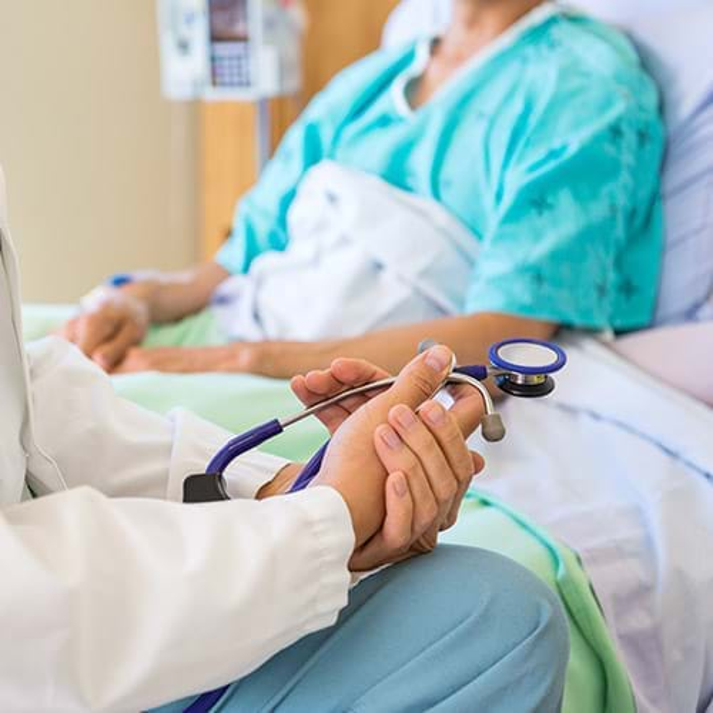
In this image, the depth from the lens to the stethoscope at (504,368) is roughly 88.6 centimeters.
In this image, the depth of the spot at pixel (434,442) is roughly 86.8 centimeters.
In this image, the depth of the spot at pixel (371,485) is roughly 86.2 centimeters.
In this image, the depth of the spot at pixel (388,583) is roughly 90.5 centimeters.
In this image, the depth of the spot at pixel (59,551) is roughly 79.8 centimeters.
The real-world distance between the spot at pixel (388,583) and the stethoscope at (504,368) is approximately 14.8 centimeters.
